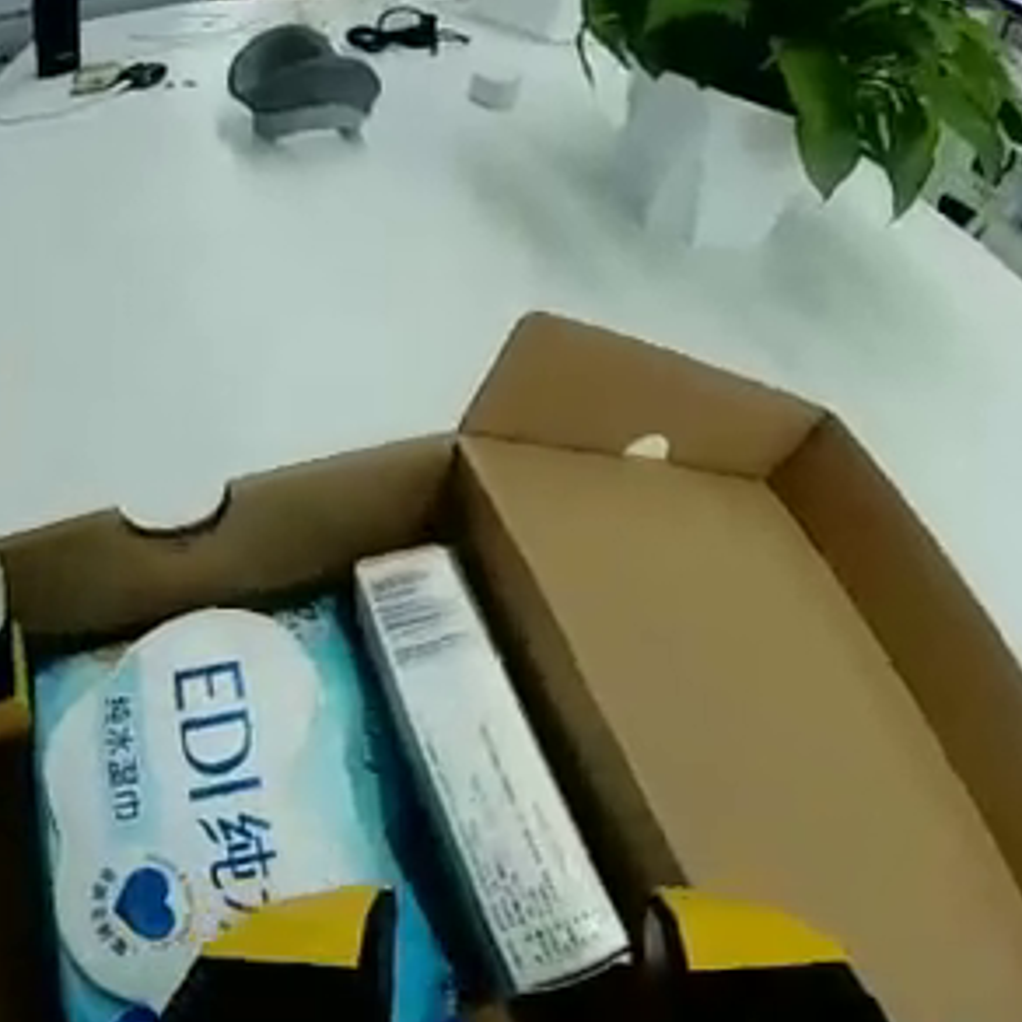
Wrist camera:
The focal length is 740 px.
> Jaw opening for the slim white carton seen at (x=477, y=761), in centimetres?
2.9 cm
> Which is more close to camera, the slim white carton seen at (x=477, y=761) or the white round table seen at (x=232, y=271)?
the slim white carton
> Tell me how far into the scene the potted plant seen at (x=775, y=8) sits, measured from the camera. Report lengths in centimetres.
33.4 cm
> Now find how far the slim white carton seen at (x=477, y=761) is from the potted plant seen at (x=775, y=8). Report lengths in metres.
0.456 m
